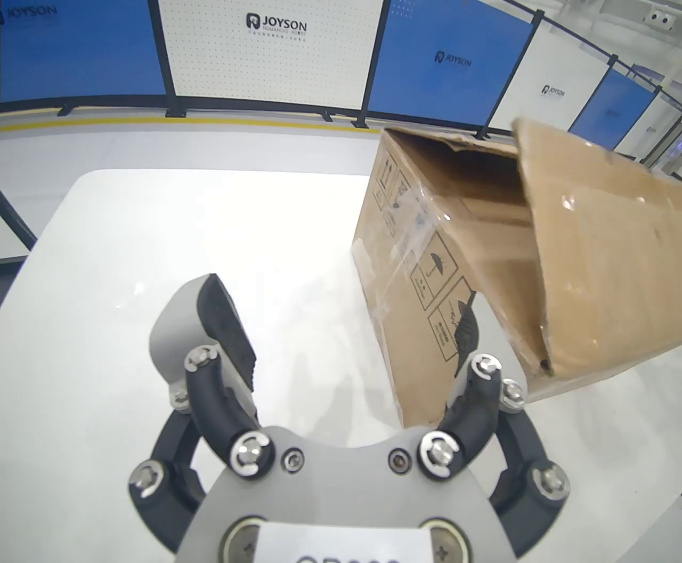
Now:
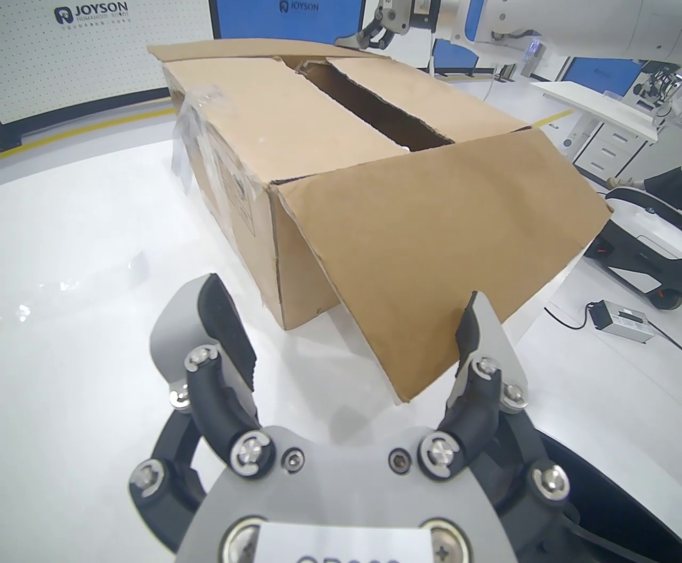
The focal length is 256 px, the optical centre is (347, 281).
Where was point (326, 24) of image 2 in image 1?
[474, 79]
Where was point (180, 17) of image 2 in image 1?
[347, 47]
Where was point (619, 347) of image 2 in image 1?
out of view
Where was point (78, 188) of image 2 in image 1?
[245, 201]
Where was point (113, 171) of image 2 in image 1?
[276, 193]
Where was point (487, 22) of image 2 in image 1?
out of view
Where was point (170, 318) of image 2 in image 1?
on the gripper
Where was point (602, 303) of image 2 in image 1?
out of view
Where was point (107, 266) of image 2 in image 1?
[254, 292]
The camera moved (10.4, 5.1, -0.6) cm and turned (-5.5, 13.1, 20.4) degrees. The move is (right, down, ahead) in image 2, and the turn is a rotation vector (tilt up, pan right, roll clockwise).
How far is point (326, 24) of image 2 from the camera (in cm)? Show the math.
In image 1: (474, 79)
Lens distortion: too large to triangulate
Depth by eye: about 219.3 cm
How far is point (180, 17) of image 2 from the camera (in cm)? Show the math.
In image 1: (347, 47)
Lens distortion: too large to triangulate
Depth by eye: about 154.2 cm
